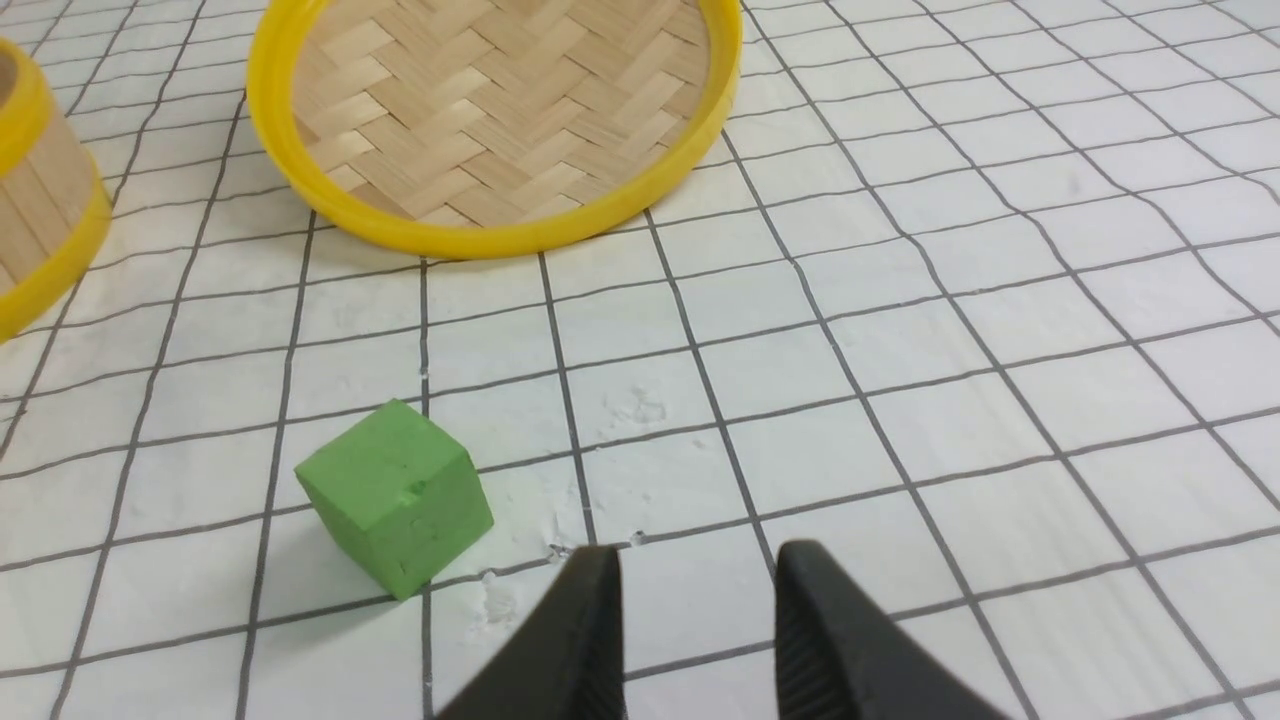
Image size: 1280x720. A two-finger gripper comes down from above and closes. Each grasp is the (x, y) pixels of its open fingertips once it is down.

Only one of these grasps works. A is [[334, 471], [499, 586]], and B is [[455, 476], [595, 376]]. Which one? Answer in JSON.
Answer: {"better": "A", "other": "finger_hits_object"}

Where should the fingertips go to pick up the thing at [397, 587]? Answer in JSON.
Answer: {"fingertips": [[310, 582], [481, 464]]}

